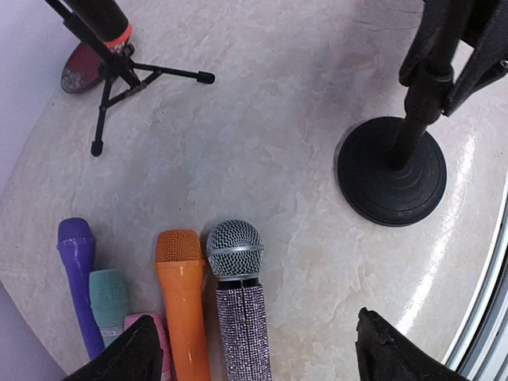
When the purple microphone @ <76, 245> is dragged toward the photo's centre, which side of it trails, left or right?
Left.
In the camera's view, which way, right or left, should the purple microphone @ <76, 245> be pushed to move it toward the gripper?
Right.
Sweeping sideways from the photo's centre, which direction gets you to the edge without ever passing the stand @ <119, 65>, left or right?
Right.
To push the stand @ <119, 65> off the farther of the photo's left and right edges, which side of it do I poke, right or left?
Left.
